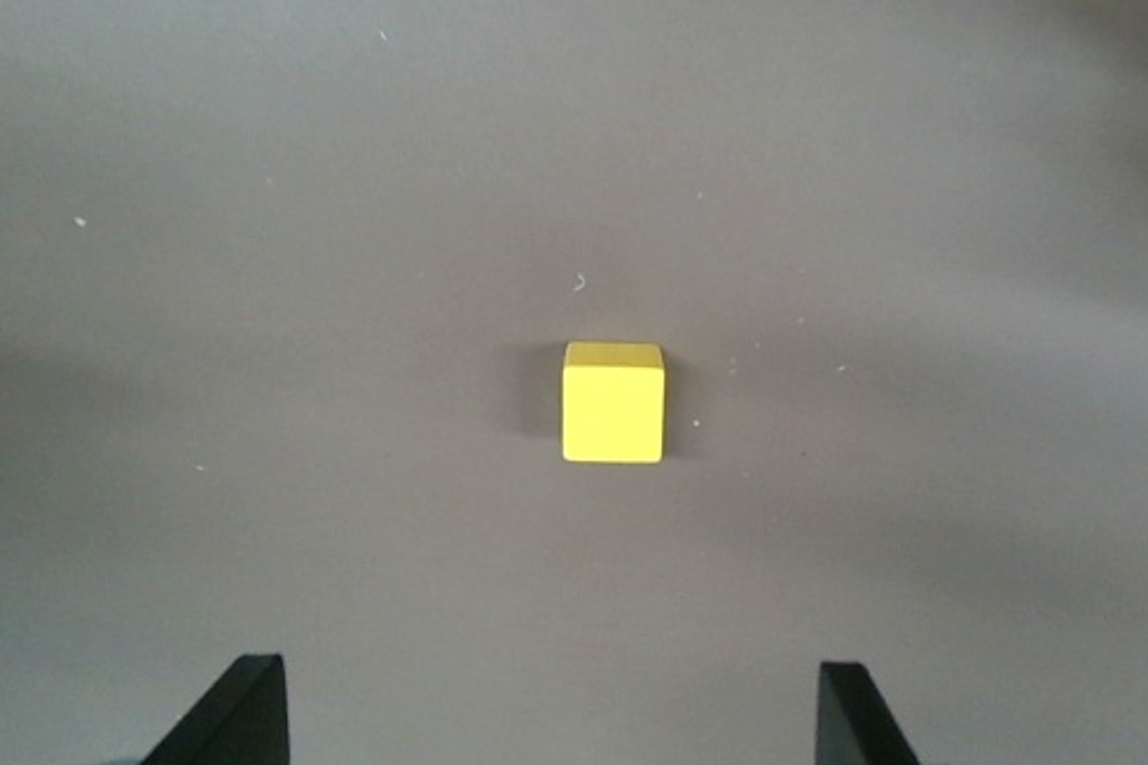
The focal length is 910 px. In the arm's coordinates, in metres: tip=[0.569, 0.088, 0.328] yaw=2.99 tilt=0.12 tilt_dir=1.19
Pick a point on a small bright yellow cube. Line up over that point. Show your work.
Small bright yellow cube: at (611, 380)
Spot straight below the gripper: (611, 321)
Gap right in the picture: about 0.001 m
Gap up in the picture: about -0.019 m
Picture right, in the arm's axes = (cos(yaw), sin(yaw)) = (cos(2.99), sin(2.99)) = (-0.989, 0.151)
Picture up, in the arm's axes = (-sin(yaw), cos(yaw)) = (-0.151, -0.989)
Move = gap right * picture right + gap up * picture up = 0.001 * (-0.989, 0.151) + (-0.019) * (-0.151, -0.989) = (0.002, 0.019) m
Goal = tip + move = (0.569, 0.088) + (0.002, 0.019) = (0.571, 0.107) m
Distance to move = sqrt(0.002^2 + 0.019^2) = 0.019 m
Lined up to begin with (within 0.02 m)? 0.019 < 0.02, so yes
